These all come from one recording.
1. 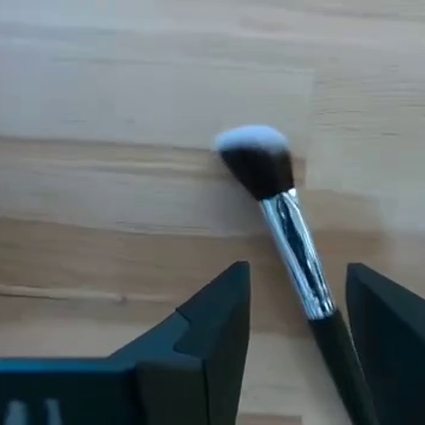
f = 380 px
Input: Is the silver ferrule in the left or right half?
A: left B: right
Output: B: right
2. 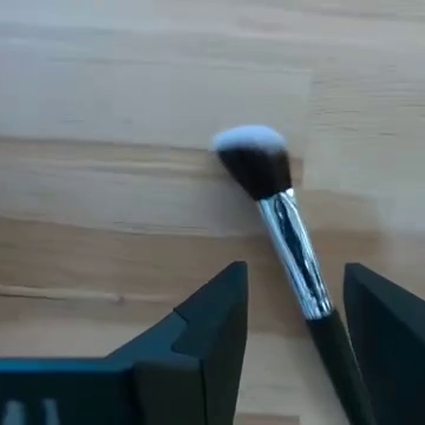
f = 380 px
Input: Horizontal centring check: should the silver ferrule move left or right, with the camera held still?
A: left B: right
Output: A: left
